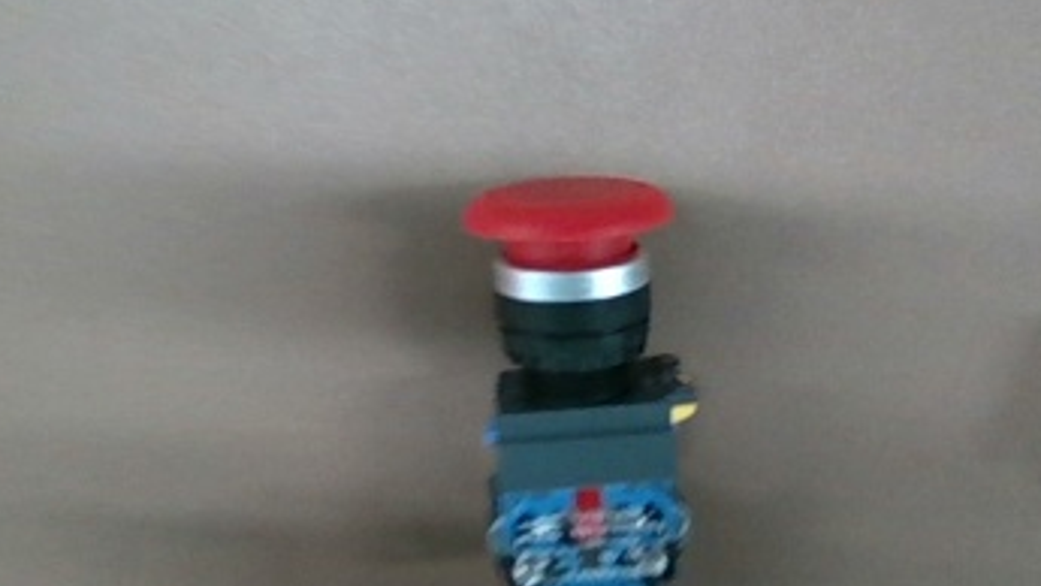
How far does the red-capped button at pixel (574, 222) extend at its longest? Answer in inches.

~1.4 in

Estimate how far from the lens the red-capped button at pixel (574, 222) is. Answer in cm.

~20.4 cm

